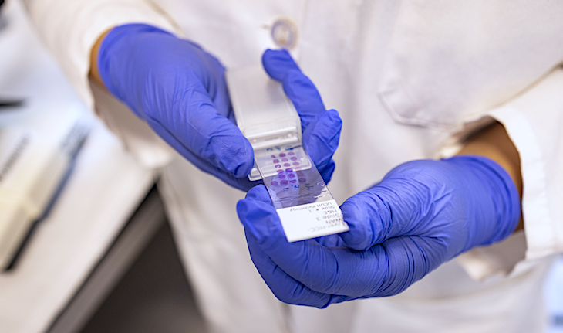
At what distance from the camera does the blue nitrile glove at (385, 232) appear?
~19.1 cm.
